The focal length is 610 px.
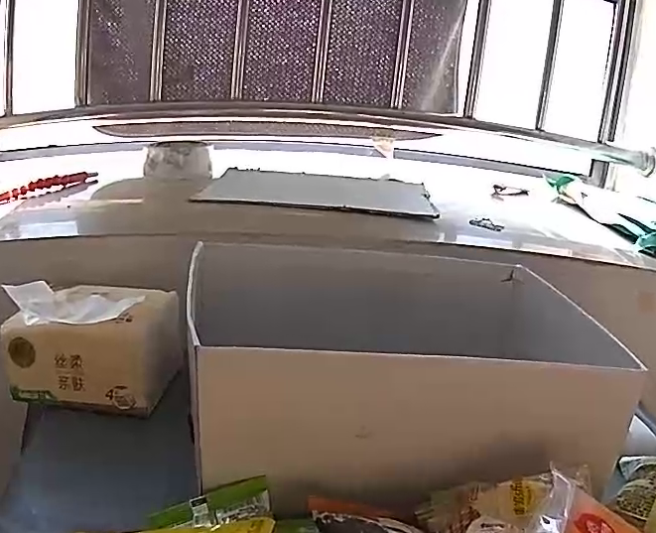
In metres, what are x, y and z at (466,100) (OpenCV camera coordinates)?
(0.226, -0.289, 0.992)

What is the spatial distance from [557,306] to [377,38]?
63.1 centimetres

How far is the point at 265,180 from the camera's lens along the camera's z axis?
2.643 ft

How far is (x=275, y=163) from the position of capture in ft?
3.10

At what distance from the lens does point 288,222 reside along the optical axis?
609mm

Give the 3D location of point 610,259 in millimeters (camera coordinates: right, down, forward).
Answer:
(309, -21, 628)

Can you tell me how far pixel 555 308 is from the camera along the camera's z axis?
0.48m

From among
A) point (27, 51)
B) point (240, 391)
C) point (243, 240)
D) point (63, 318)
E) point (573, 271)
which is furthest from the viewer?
point (27, 51)

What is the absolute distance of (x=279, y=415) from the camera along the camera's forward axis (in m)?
0.34

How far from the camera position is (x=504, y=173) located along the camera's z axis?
113.5cm

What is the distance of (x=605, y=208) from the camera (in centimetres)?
82.3

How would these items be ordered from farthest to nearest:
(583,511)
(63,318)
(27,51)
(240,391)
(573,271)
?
(27,51) > (573,271) > (63,318) > (240,391) > (583,511)

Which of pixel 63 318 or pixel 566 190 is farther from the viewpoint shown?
pixel 566 190

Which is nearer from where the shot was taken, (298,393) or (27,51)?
(298,393)

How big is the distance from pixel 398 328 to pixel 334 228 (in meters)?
0.12

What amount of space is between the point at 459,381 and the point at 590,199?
640 mm

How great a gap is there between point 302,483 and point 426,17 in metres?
0.82

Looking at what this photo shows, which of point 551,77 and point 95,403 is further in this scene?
point 551,77

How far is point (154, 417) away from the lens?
465 millimetres

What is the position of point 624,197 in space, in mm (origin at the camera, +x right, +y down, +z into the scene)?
(496, -143, 956)

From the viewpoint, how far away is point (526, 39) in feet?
3.17

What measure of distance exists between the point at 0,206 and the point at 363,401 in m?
0.55

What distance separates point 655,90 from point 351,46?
0.57 meters
